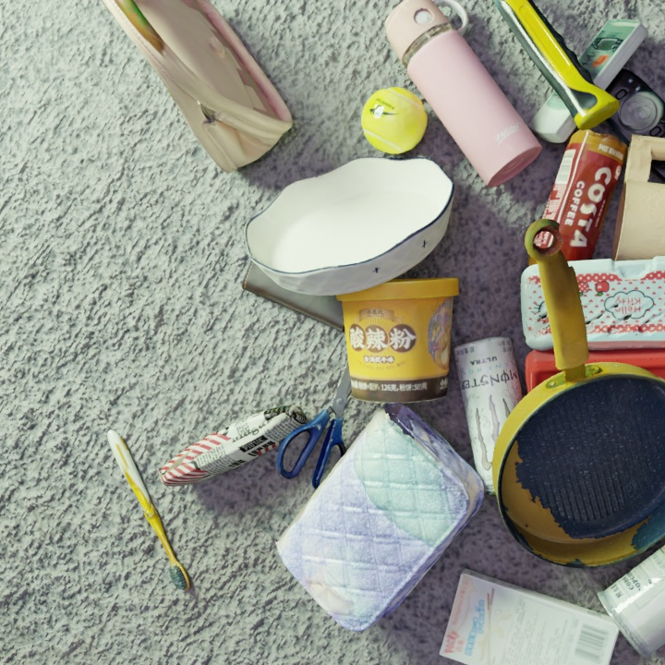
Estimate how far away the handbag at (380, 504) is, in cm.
81.7
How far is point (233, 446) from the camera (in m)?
0.842
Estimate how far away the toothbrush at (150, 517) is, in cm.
90.4
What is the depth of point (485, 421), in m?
0.791
